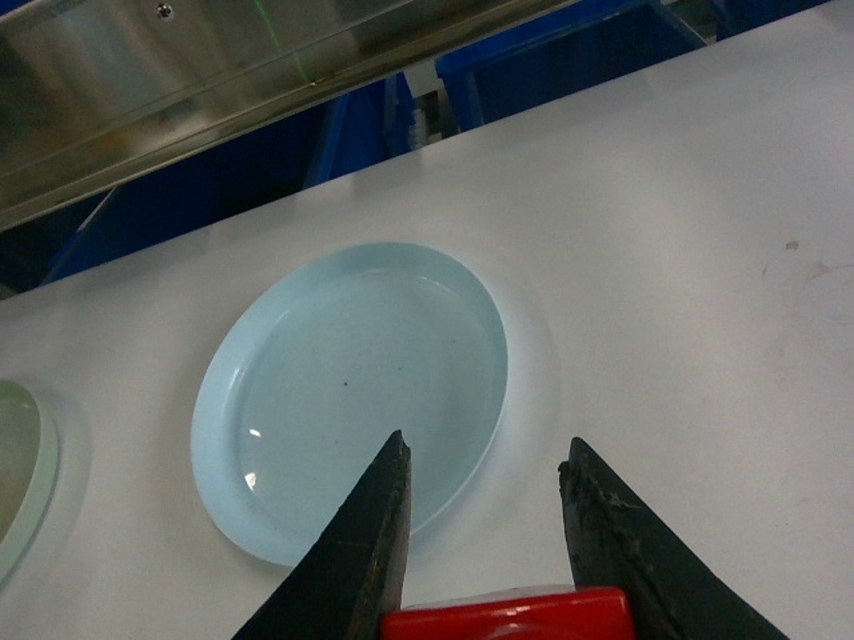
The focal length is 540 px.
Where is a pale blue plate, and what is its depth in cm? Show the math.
Pixel: (378, 340)
Edges: (190, 444), (505, 352)
Size in pixels = √((505 − 190)² + (444 − 352)²) = 328 px
Actual size ≈ 18.1 cm
Distance = focal length × actual size / size in pixels = 540 × 18.1 / 328 = 29.8 cm
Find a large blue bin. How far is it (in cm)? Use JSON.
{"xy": [567, 47], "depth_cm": 90.3}
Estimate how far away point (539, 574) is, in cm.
22.0
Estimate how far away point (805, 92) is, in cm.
31.3
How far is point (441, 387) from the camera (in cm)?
28.3
